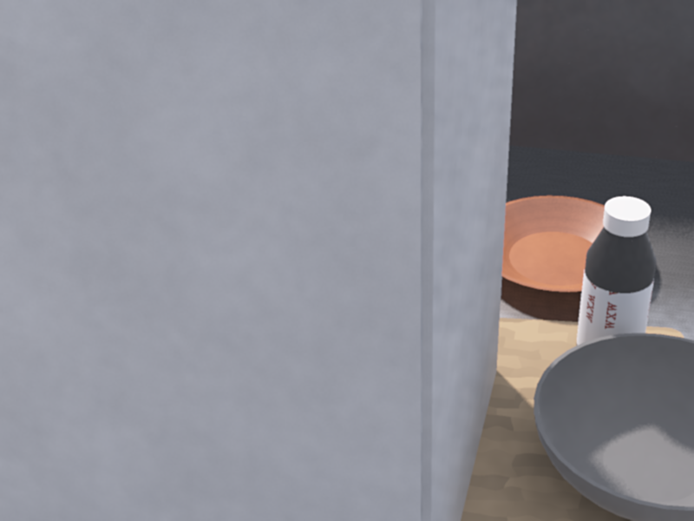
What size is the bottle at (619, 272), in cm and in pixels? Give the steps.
Actual size ≈ 9.8 cm
Opposite edges: (612, 334), (628, 197)
Size in the image = sqrt((628 - 612)^2 + (334 - 197)^2) = 138 px
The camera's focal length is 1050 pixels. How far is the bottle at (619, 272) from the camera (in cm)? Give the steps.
Distance = focal length * actual size / size in the image = 1050 * 9.8 / 138 = 74.6 cm
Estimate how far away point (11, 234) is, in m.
0.50
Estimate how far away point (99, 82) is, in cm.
43.3
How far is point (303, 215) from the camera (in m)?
0.44
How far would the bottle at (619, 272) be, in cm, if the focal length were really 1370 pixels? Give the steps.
Distance = focal length * actual size / size in the image = 1370 * 9.8 / 138 = 97.3 cm
